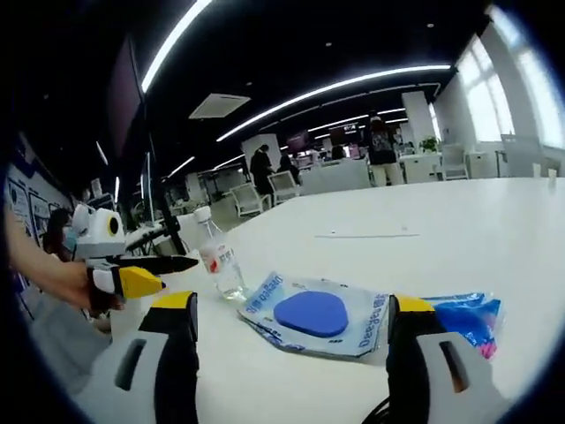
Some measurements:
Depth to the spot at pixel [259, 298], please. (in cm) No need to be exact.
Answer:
28 cm
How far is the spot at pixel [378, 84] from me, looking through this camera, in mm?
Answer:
3566 mm
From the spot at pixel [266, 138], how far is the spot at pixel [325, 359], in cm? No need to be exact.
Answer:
534 cm
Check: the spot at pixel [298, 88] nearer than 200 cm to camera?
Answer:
no
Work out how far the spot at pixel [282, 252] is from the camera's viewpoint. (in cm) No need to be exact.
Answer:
48 cm
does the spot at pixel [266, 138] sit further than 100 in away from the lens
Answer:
yes
